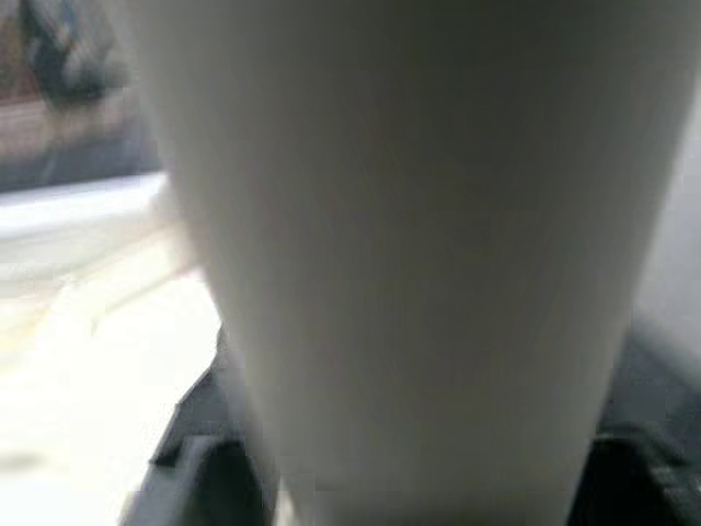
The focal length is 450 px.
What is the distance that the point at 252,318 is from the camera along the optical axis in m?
0.05

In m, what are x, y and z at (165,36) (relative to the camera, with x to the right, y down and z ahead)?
(-0.016, -0.019, 0.038)

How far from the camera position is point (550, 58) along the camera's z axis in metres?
0.04

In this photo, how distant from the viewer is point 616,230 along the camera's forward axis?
44 millimetres

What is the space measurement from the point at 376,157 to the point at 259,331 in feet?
0.09

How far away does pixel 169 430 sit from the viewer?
0.06 metres

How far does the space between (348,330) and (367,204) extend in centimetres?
1.5

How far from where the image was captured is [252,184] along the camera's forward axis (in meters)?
0.04

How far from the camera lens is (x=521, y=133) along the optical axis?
0.121ft

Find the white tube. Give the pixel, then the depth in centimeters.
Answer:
(405,252), 4.1 centimeters

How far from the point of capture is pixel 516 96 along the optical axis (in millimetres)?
36

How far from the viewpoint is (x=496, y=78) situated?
0.115 feet

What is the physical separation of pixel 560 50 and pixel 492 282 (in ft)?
0.07

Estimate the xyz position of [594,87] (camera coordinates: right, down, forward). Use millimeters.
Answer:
(21, -15, 37)
